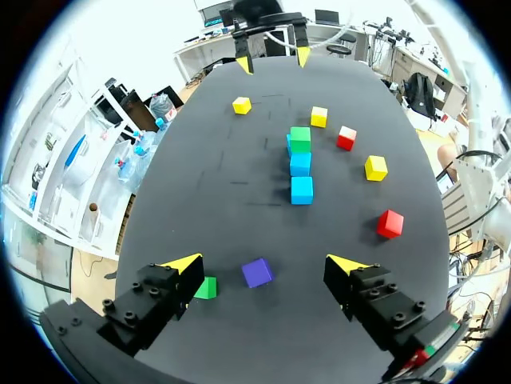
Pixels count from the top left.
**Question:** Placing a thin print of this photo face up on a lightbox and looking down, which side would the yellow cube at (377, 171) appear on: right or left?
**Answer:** right

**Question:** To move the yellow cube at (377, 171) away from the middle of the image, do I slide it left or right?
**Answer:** right

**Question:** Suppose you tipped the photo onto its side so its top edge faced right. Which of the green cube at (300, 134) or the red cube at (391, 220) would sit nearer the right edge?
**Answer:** the green cube

